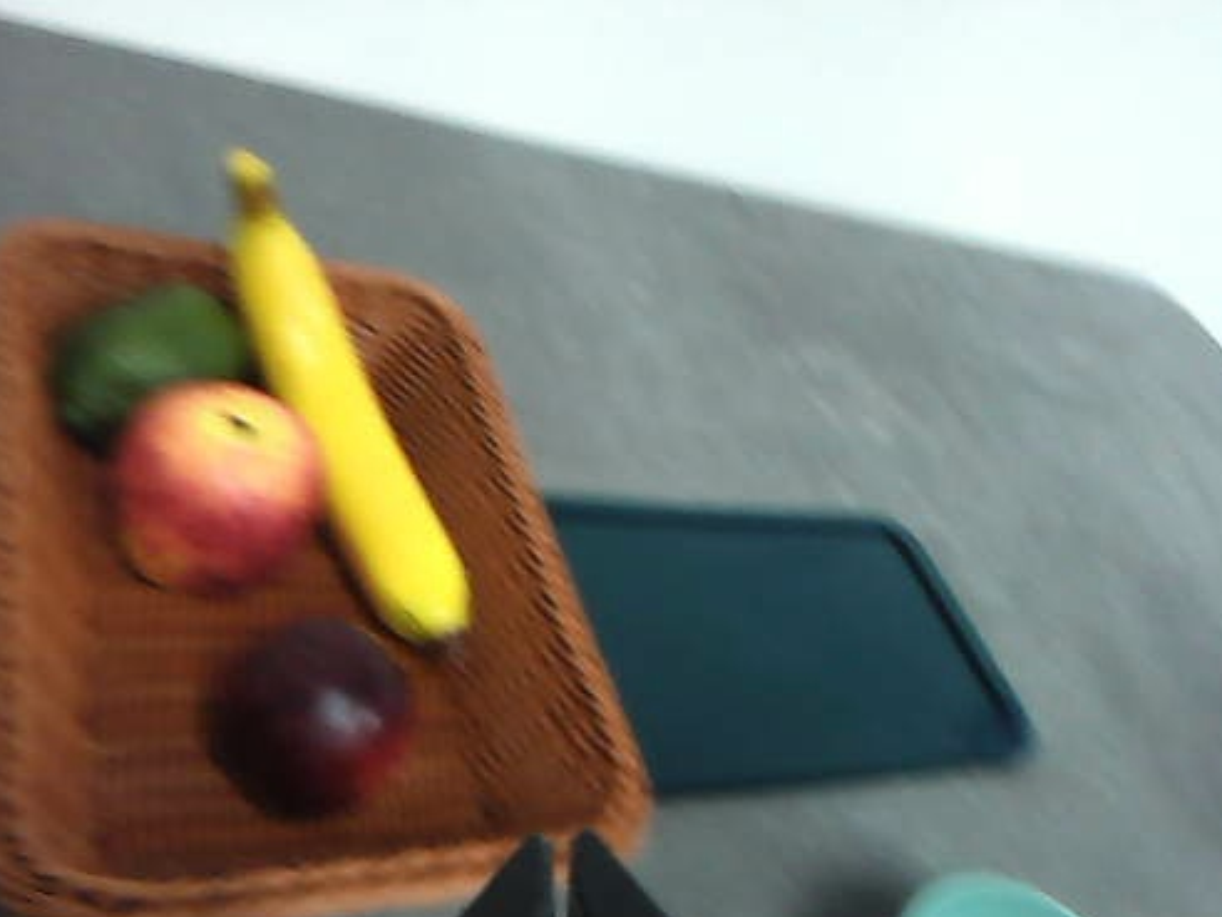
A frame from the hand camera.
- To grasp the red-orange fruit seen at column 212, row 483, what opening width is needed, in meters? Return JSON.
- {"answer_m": 0.067}
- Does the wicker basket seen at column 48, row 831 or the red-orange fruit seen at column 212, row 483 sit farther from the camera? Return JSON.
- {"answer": "red-orange fruit"}
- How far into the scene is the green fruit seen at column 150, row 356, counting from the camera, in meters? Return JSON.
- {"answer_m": 0.409}
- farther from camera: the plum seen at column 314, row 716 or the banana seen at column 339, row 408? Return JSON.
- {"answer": "banana"}
